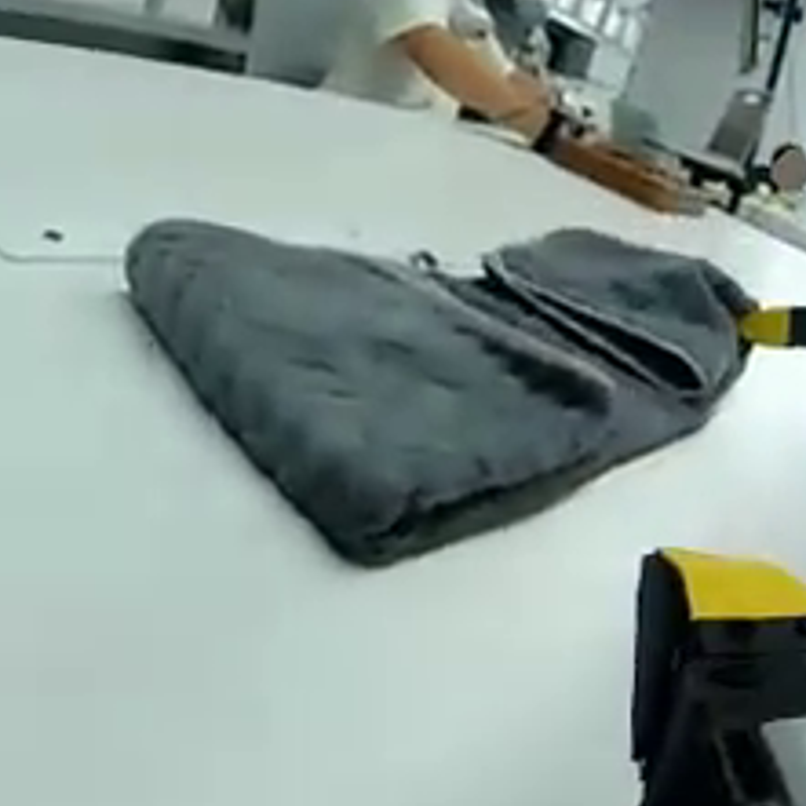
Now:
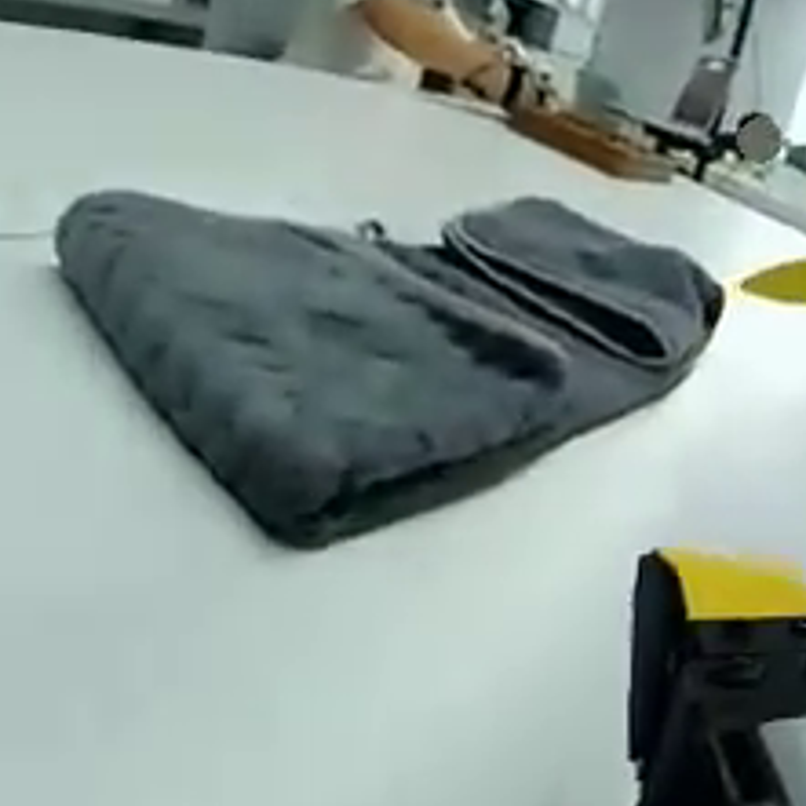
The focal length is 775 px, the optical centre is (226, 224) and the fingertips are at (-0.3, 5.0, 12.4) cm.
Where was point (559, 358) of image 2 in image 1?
[606, 387]
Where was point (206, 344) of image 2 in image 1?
[274, 370]
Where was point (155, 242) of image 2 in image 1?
[223, 271]
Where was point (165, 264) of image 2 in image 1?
[234, 292]
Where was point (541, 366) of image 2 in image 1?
[590, 395]
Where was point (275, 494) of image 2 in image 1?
[346, 514]
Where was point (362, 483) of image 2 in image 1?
[426, 505]
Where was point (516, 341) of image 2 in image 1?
[566, 371]
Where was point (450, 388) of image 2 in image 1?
[505, 416]
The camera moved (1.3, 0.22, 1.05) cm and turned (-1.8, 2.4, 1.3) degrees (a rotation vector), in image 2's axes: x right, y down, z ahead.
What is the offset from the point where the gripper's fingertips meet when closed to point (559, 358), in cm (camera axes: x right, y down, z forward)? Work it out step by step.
In image 1: (606, 387)
Lens distortion: too large to triangulate
Depth ~ 27.7 cm
Right of the camera ~ 12.9 cm
Down from the camera ~ 5.2 cm
From the fingertips = (right, down, depth) - fingertips = (12.9, 5.2, 27.7) - (-0.3, 5.0, 12.4) = (13.2, 0.2, 15.3) cm
Is that point where the fingertips would close? no
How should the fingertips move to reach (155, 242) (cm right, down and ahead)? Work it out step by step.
In image 1: (223, 271)
Lens distortion: small
With the camera's turn undone = (223, 271) rotated by (1.8, -2.4, -1.3) degrees = (191, 247)
Shift in x = 191 - 155 = 36 px
Pixels from centre = 191 - 226 = -35 px
Depth = (focal length * move right - pixels from centre * move ahead) / shift = (775 * 1.3 - (-35) * 1.05) / 36 = (1007.5 - (-36.75)) / 36 = 1044.25 / 36 = 29.0 cm
Right of the camera = (x - centre x) * depth / focal length = (155 - 226) * 29.0 / 775 = -2.7 cm
Down from the camera = (y - centre y) * depth / focal length = (242 - 224) * 29.0 / 775 = 0.7 cm
From the fingertips = (right, down, depth) - fingertips = (-2.7, 0.7, 29.0) - (-0.3, 5.0, 12.4) = (-2.4, -4.3, 16.6) cm
Is that point where the fingertips would close? no
